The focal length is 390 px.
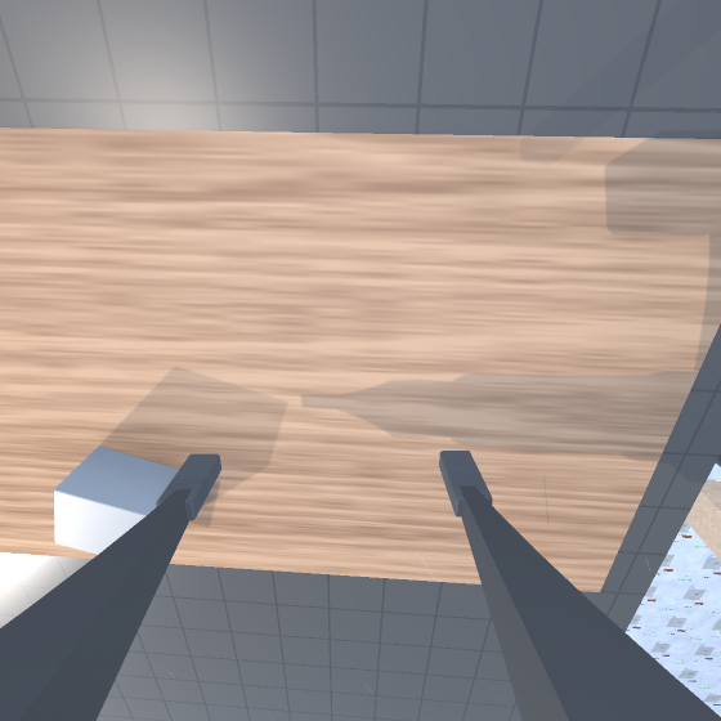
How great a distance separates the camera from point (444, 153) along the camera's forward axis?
0.445ft

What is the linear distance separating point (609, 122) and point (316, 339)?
0.129 meters

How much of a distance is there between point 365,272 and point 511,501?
141 mm

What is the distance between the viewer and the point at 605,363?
16.6cm

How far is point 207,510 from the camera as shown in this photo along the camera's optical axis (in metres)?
0.219

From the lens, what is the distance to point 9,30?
0.128m

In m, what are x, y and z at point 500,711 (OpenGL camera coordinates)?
(0.105, -0.263, -0.295)

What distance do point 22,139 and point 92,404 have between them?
0.372 ft

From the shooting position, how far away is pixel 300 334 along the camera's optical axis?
0.169m

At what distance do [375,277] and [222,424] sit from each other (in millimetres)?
104

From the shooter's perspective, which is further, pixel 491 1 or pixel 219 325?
pixel 219 325

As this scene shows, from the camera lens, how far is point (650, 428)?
179 millimetres

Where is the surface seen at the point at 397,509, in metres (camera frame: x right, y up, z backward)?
(0.020, -0.080, -0.210)

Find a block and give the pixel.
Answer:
(106,498)

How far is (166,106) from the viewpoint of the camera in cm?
13.5

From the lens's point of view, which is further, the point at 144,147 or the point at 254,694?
the point at 254,694

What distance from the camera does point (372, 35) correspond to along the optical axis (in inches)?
4.84
